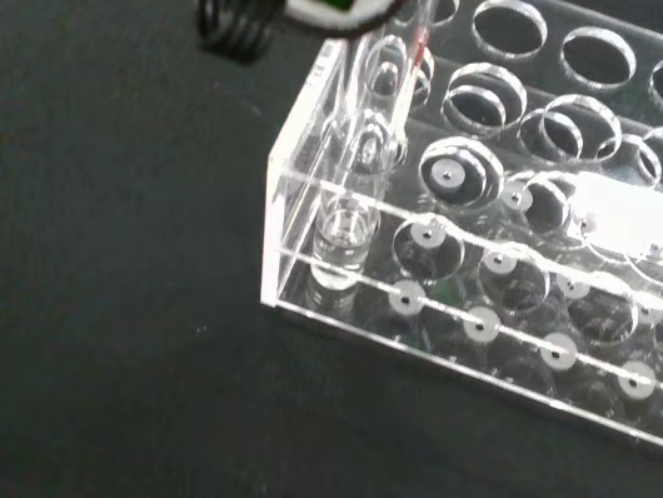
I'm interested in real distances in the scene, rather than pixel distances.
Input: Checking: how far is pixel (39, 328) from pixel (483, 354)? Tell me briefly.
Output: Close to 5.1 inches.
Input: Checking: how far is pixel (44, 44) from pixel (56, 275)? Tell me briefly.
Output: Close to 3.6 inches.
Input: Checking: how far is pixel (497, 483) from pixel (418, 343)? Tell me briefly.
Output: Close to 1.8 inches.
Input: In this image, is pixel (418, 343) over 18 inches away from the camera? (Y/N)
Output: N
Input: What's the camera's distance to pixel (497, 483)? Tell me briefly.
Output: Around 8.3 inches.
Input: Can you tell how far pixel (20, 428) is from the camera? Tell me briefly.
Output: Looks like 8.2 inches.
Input: Do you think pixel (44, 44) or pixel (39, 328) is closer to the camera? Tell me briefly.
Output: Pixel (39, 328), I think.
